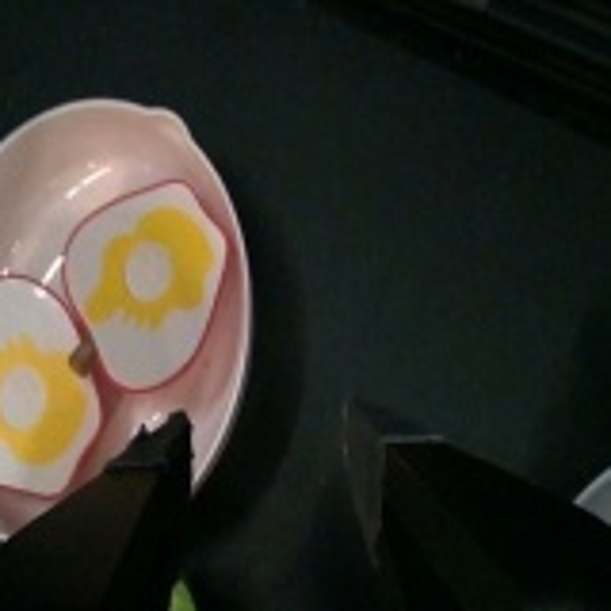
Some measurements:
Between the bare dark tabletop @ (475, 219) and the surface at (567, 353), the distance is 4 cm.
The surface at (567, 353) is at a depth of 19 cm.
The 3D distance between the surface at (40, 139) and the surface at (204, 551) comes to 11 cm.
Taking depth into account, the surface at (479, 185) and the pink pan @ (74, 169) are 13 cm apart.
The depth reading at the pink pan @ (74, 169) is 20 cm.
